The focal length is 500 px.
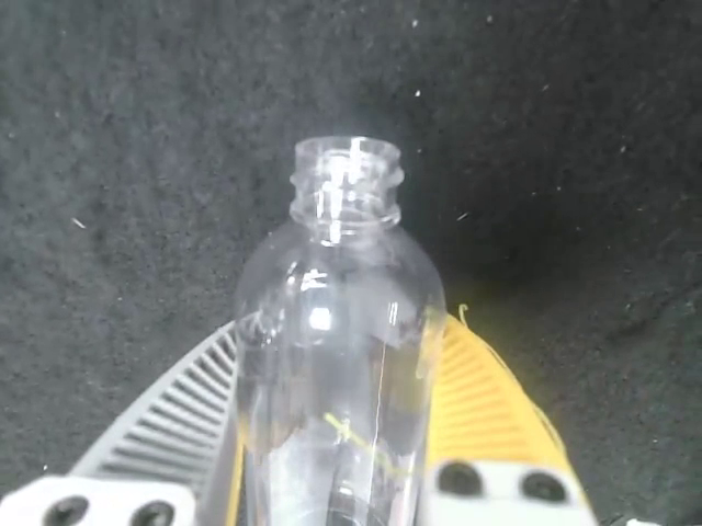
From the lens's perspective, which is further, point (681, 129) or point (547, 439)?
point (681, 129)

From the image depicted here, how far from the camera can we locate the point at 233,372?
0.336 feet

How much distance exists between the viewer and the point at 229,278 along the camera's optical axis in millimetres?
128

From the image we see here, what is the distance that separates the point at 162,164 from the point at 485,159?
2.91 inches

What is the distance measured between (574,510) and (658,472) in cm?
10.7

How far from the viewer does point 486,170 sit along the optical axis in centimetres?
11.5

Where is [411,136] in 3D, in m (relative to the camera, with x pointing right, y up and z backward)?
(0.016, 0.027, -0.112)

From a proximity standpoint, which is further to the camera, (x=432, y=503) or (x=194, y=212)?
(x=194, y=212)

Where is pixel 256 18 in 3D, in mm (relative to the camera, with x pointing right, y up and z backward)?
(-17, 48, -102)

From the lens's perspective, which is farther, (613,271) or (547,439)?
(613,271)

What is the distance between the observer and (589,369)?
0.453 feet

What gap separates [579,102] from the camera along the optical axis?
108 mm

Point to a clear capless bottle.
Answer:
[335,363]

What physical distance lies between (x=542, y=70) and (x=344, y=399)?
0.079 metres

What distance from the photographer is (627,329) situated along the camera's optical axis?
0.132 metres

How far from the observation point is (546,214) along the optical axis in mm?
119

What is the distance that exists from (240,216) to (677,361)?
0.123 m

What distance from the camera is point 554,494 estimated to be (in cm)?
7.5
